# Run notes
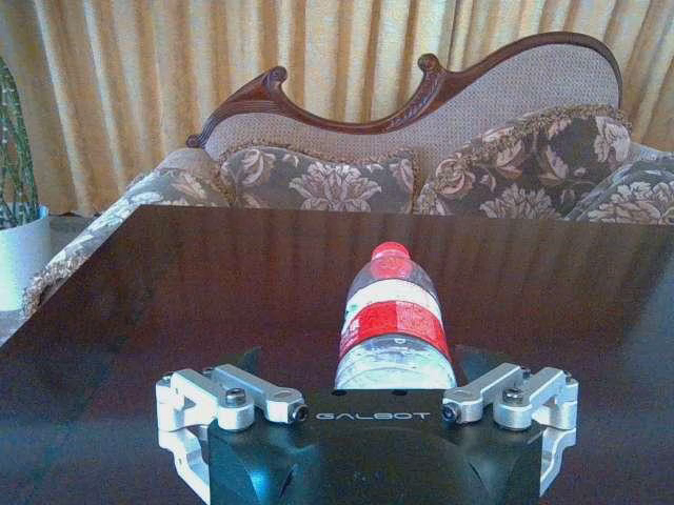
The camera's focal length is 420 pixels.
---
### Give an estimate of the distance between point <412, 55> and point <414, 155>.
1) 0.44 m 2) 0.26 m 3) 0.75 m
3) 0.75 m

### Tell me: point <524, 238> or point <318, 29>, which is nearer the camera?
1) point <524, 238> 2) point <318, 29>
1) point <524, 238>

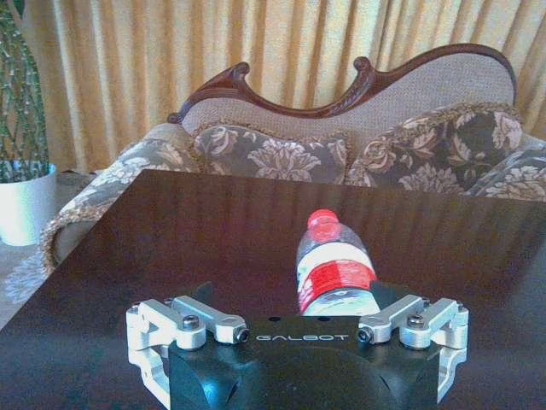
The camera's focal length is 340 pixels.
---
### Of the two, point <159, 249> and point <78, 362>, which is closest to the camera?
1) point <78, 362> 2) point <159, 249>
1) point <78, 362>

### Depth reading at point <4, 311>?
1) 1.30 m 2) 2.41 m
1) 1.30 m

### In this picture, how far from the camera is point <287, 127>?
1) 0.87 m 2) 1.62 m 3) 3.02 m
2) 1.62 m

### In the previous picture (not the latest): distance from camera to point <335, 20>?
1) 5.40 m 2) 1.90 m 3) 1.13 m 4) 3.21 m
2) 1.90 m

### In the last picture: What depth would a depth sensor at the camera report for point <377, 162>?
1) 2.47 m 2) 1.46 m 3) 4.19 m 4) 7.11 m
2) 1.46 m

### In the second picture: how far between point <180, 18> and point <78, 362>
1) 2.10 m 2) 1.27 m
1) 2.10 m

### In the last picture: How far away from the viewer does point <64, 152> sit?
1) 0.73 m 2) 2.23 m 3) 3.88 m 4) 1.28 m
2) 2.23 m

